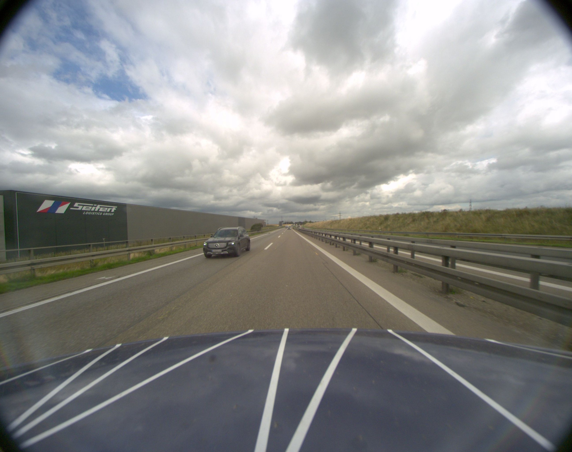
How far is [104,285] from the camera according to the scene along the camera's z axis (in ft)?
21.7

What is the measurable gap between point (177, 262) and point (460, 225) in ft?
141

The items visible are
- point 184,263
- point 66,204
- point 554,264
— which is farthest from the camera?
point 66,204

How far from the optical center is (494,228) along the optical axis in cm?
2905

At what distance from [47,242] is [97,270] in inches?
2681

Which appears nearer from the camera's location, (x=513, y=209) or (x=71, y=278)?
(x=71, y=278)

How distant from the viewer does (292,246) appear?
54.3 feet

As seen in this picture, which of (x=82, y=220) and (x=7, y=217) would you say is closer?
(x=7, y=217)

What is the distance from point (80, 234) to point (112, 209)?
43.8ft

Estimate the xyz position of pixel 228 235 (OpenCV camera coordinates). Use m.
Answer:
(-3.84, 0.45, 13.07)

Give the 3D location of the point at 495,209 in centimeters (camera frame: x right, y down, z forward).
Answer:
(3383, -296, 3268)

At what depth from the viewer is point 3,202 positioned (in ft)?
148

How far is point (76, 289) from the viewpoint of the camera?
621cm

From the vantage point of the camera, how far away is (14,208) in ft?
149

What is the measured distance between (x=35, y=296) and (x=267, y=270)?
22.0ft

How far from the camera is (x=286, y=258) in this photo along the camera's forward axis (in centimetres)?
1062

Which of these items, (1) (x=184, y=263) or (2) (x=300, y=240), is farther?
(2) (x=300, y=240)

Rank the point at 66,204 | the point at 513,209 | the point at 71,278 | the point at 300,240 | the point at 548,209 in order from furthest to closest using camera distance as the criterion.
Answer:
1. the point at 66,204
2. the point at 513,209
3. the point at 548,209
4. the point at 300,240
5. the point at 71,278

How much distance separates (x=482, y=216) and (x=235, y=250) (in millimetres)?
41681

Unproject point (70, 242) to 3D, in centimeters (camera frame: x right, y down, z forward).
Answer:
(-6084, 399, 5641)

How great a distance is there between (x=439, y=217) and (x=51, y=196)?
93524 mm

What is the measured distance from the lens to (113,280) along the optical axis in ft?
23.9

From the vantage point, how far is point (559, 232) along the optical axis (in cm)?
2230
